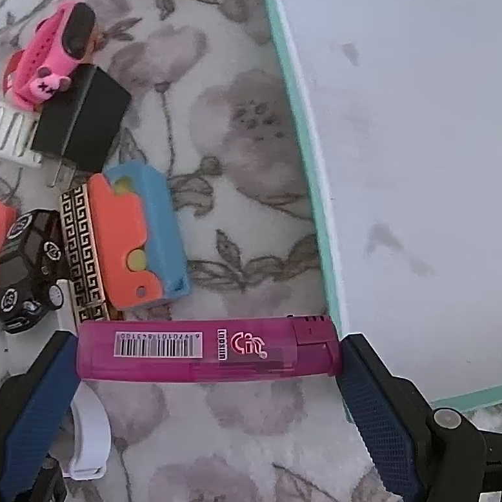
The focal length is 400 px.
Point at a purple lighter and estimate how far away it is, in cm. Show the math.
Pixel: (292, 346)
Edges: (207, 320), (209, 381)
Apparent size = sqrt((209 - 207)^2 + (381 - 320)^2) = 61 px
Actual size ≈ 1.8 cm
Depth = focal length * actual size / apparent size = 400 * 1.8 / 61 = 11.8 cm
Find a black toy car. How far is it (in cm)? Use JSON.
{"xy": [30, 259], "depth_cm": 17.4}
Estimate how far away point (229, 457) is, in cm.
16.0
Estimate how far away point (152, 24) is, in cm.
22.5
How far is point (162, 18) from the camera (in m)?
0.223
